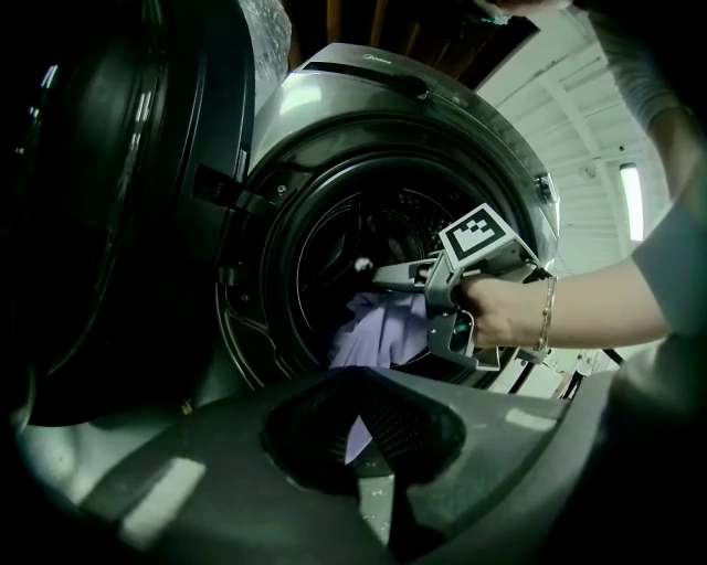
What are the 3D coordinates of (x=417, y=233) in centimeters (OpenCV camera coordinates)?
(25.6, -21.2, 62.5)

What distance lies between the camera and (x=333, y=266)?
1.988ft

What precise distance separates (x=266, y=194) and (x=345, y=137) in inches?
4.41

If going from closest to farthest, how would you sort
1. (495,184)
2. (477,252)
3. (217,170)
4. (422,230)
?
(217,170) → (477,252) → (495,184) → (422,230)

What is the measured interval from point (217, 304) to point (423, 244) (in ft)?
2.223

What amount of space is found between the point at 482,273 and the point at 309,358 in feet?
0.746

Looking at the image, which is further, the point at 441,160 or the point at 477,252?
the point at 441,160

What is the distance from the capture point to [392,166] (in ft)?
0.554

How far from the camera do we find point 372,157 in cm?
16.4

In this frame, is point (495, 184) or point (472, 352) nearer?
point (472, 352)

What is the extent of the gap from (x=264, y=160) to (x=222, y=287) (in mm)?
157

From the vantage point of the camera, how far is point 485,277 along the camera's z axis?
138mm

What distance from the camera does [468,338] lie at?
14.0 cm

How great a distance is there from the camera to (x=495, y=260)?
0.133 metres

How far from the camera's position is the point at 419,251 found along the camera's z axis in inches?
25.66

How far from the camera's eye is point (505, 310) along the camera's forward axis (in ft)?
0.408

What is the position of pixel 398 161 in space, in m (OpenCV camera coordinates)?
(0.054, -0.149, 0.167)

